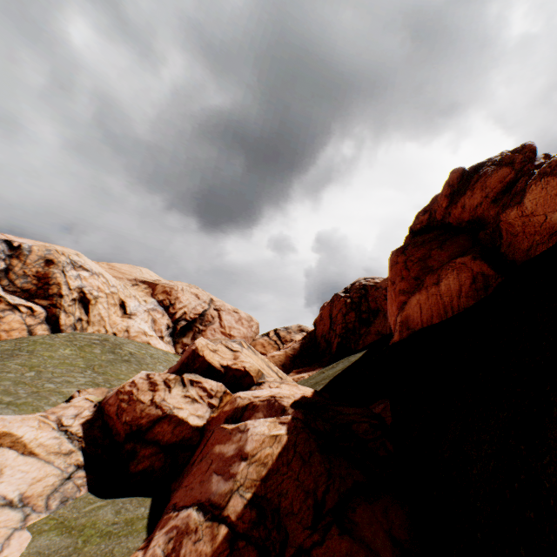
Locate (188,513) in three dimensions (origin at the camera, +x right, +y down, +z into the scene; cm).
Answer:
(-248, 648, 767)

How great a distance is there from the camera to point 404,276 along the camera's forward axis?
17547mm

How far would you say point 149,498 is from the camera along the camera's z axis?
10859 millimetres

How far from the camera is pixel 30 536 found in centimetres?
863

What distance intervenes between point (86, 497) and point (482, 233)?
2163 cm

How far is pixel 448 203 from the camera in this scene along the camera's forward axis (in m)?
16.5

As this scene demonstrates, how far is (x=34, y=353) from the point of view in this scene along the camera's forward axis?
25.2 meters

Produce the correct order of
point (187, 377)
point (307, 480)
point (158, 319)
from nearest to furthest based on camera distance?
point (307, 480), point (187, 377), point (158, 319)

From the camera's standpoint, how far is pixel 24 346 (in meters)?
26.5

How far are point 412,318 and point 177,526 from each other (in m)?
14.3

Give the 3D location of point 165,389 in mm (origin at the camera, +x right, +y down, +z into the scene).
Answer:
(-5805, 5715, 14344)

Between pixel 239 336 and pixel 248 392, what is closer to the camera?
pixel 248 392

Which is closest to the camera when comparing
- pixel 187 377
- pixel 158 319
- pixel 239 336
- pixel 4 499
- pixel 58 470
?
pixel 4 499

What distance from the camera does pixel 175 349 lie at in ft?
189

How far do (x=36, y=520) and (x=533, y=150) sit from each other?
25.6 m

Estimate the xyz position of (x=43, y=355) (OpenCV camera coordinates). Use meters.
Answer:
(-21.21, 6.94, 25.09)

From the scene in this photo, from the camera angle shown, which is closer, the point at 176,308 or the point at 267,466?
the point at 267,466

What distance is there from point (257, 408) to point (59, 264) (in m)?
38.4

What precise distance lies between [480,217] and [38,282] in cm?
4534

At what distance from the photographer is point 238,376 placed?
17641mm

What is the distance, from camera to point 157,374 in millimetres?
15289

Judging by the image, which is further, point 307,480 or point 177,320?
point 177,320

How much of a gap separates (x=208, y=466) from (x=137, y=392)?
6.78 meters
